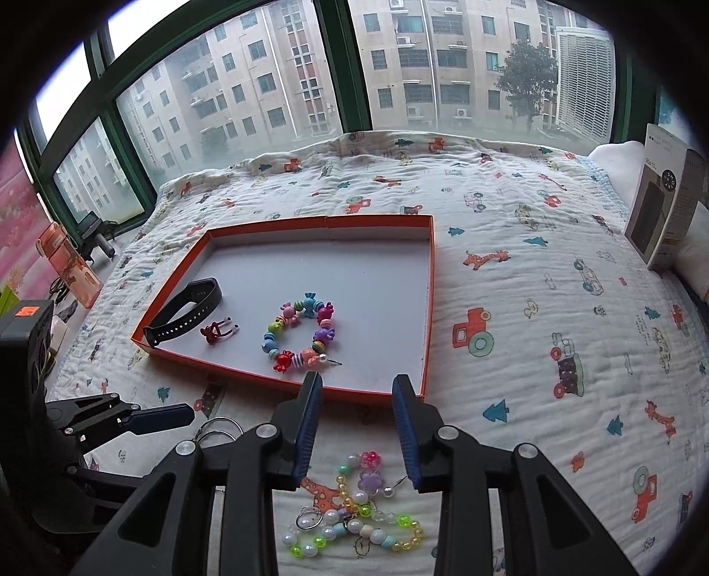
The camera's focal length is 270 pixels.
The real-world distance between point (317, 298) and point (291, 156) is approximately 0.38 m.
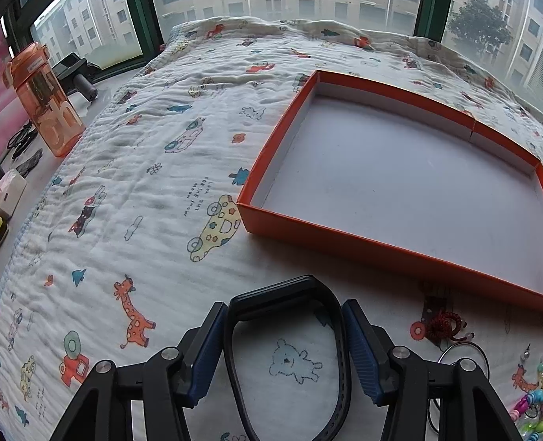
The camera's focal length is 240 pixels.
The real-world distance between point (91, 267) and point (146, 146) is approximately 0.13 m.
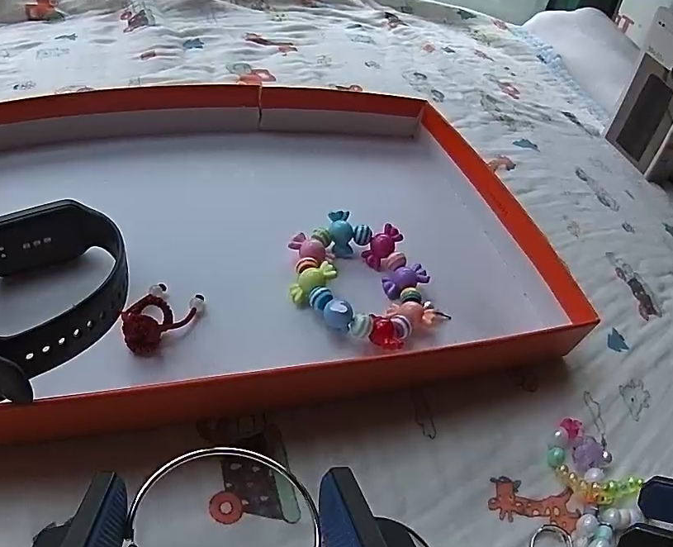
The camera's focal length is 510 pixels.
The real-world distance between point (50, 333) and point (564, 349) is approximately 0.22 m.
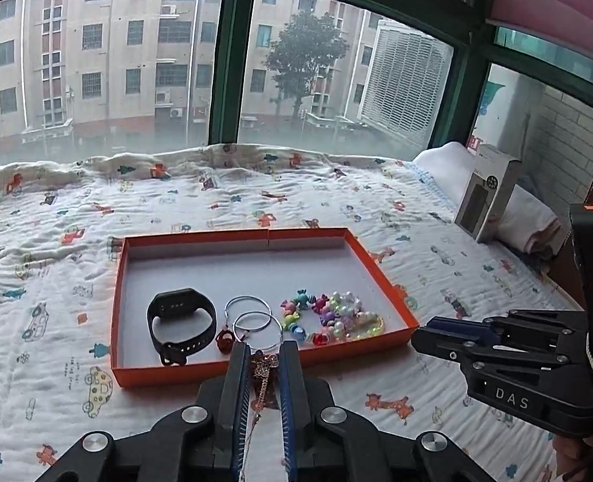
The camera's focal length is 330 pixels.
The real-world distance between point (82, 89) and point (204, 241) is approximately 0.38 m.
